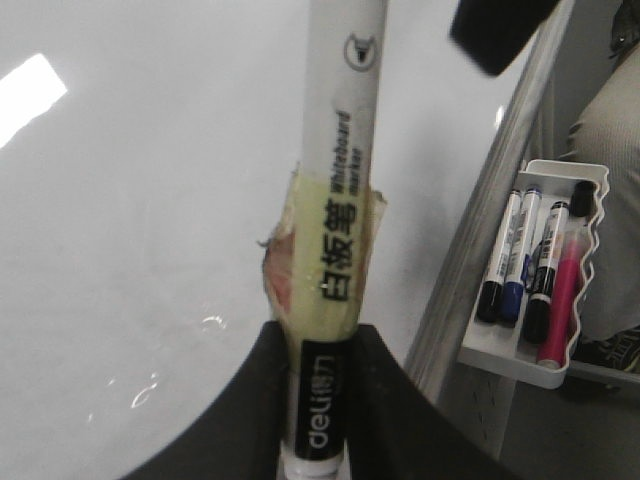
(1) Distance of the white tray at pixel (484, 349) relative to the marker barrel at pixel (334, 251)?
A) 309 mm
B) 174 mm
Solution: A
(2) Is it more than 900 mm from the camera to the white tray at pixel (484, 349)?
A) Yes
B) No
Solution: B
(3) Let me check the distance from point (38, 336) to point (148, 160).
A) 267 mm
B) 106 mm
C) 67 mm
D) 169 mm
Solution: C
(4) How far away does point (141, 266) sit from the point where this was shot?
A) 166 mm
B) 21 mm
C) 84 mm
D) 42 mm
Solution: A
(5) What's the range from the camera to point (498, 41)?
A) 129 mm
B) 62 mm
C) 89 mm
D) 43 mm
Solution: A
